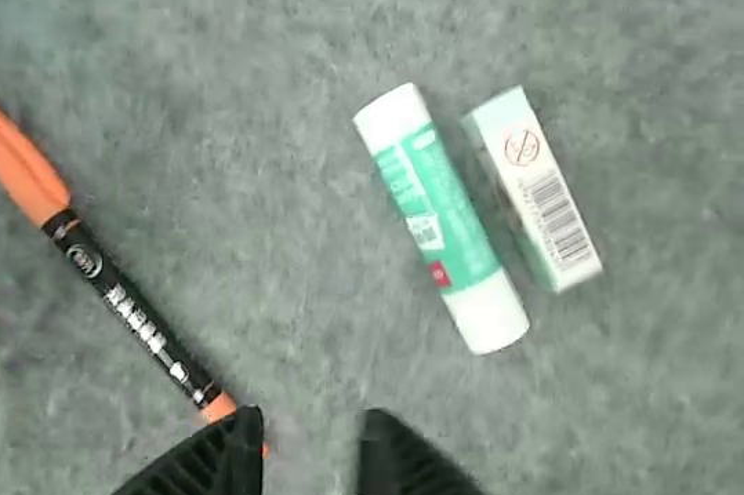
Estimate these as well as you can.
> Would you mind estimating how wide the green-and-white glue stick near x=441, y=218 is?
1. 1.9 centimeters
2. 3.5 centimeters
1.
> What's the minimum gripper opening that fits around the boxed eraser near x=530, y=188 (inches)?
0.6 inches
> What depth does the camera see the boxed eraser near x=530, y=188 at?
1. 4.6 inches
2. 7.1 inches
2.
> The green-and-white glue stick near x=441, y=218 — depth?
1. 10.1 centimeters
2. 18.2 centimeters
2.
